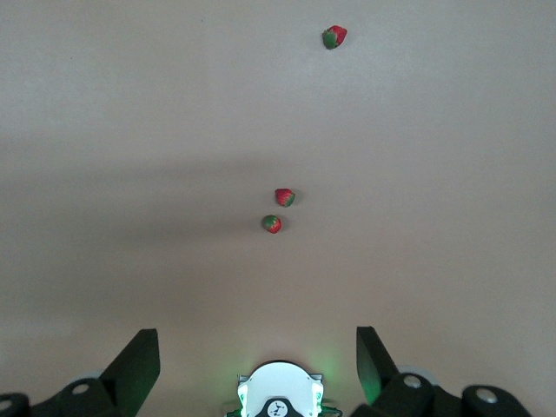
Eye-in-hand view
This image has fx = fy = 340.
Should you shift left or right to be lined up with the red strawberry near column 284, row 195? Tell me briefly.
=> In this image, the red strawberry near column 284, row 195 sits on the gripper's right.
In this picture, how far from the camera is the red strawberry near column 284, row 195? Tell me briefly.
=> The depth of the red strawberry near column 284, row 195 is 60 cm.
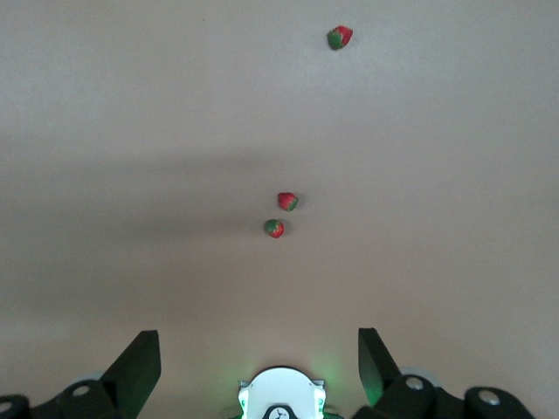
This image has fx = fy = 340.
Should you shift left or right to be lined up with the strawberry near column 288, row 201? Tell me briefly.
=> In this image, the strawberry near column 288, row 201 sits on the gripper's right.
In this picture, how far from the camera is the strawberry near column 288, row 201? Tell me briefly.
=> The depth of the strawberry near column 288, row 201 is 59 cm.
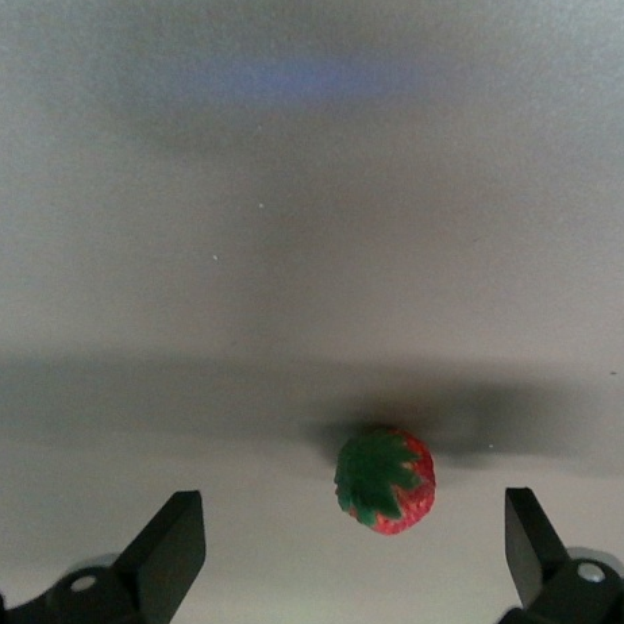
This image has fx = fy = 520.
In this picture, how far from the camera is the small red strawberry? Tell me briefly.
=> The depth of the small red strawberry is 16 cm.
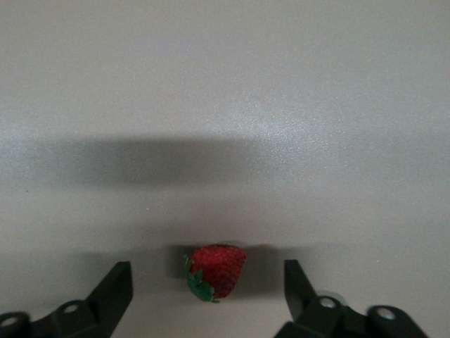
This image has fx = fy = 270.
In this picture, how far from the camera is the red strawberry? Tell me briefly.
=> The depth of the red strawberry is 15 cm.
